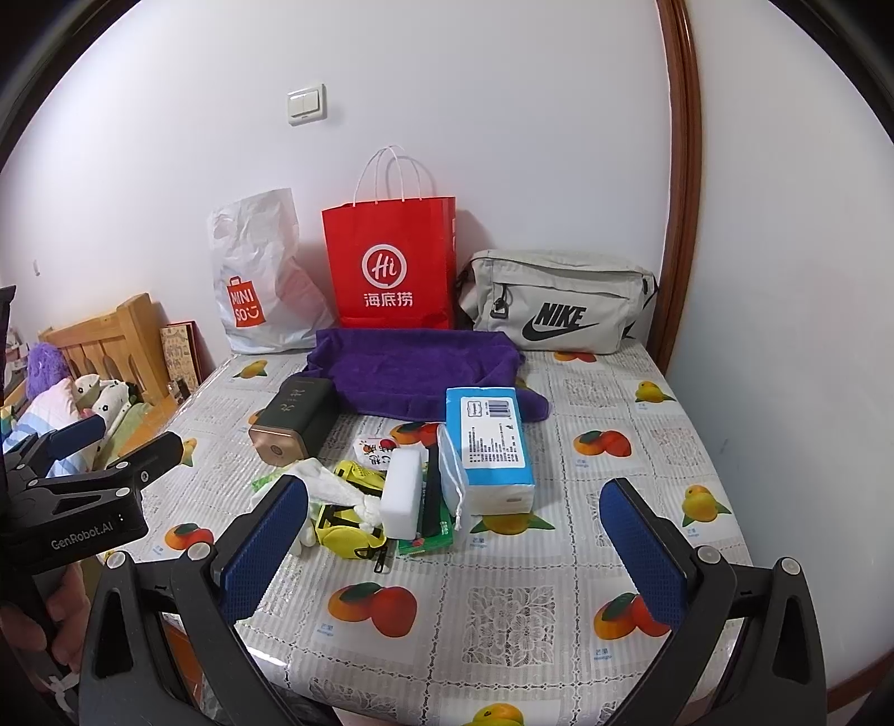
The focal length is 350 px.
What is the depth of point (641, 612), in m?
0.232
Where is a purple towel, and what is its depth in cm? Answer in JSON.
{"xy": [413, 371], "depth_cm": 58.2}
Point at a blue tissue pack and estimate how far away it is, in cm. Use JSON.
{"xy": [486, 440], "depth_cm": 36.4}
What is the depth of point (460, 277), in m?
0.684
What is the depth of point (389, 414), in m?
0.481
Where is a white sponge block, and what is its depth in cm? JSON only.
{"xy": [401, 492], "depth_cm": 29.8}
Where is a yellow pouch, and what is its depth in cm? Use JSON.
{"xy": [341, 525], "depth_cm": 30.6}
